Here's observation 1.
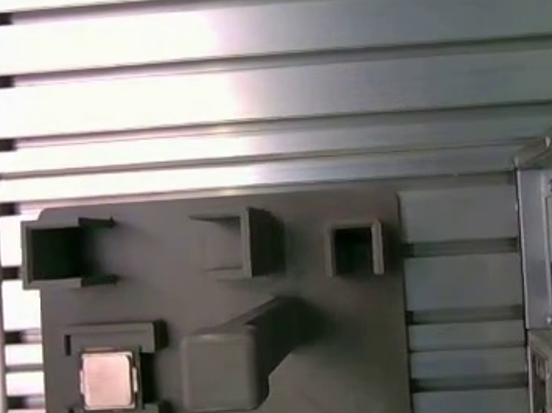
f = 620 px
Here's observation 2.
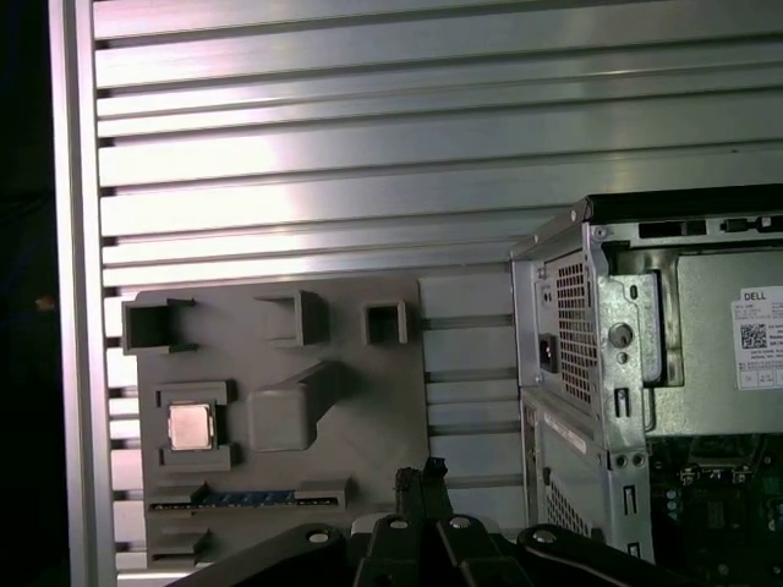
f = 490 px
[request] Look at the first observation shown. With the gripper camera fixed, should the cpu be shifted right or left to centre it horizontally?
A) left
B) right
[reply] B
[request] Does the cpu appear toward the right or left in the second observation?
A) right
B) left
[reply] B
